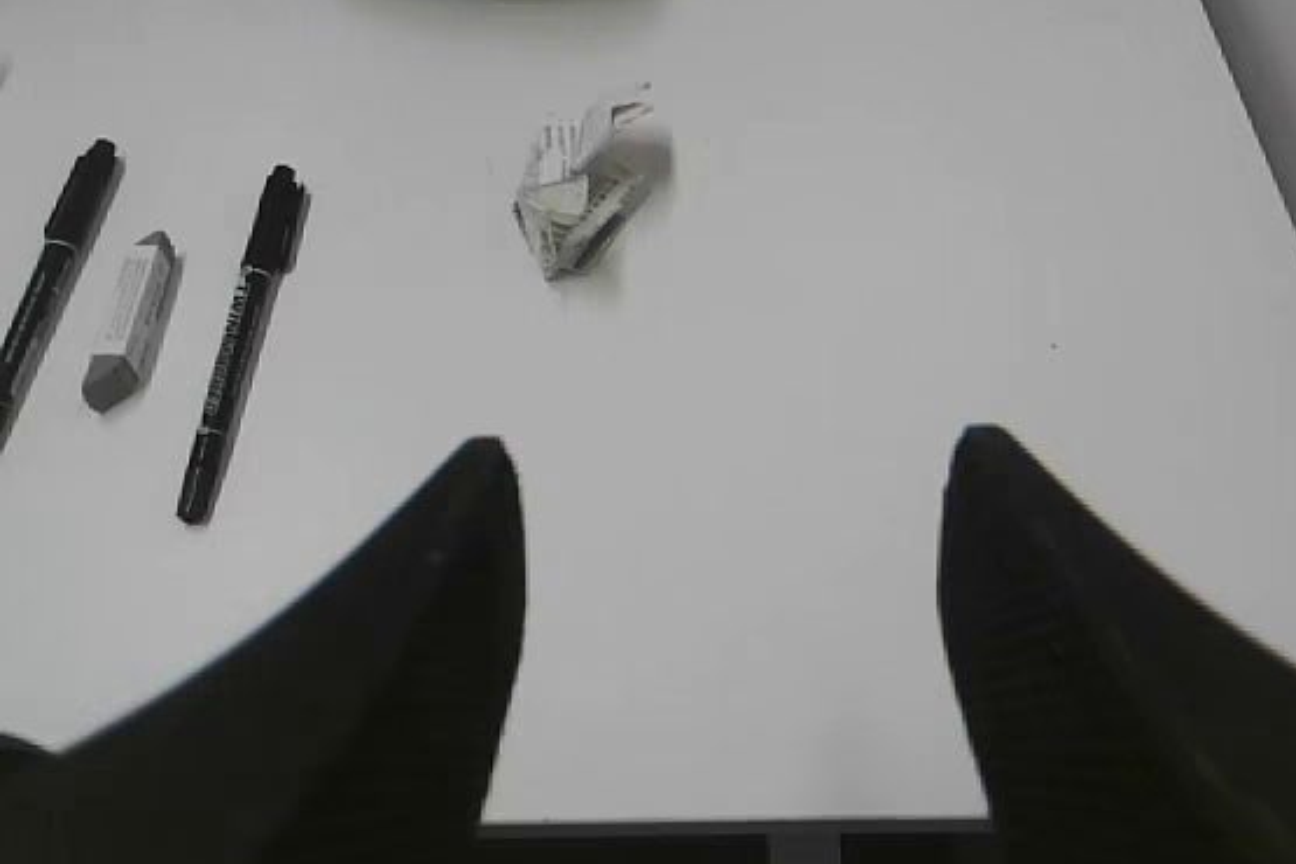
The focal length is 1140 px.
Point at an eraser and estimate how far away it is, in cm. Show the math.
Pixel: (131, 330)
Edge pixels: (104, 411), (163, 234)
Apparent size = √((163 - 104)² + (411 - 234)²) = 187 px
Physical size ≈ 6.3 cm
Depth = focal length · physical size / apparent size = 1140 · 6.3 / 187 = 38.4 cm
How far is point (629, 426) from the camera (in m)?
0.381
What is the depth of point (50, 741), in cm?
30.8
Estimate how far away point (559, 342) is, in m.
0.398
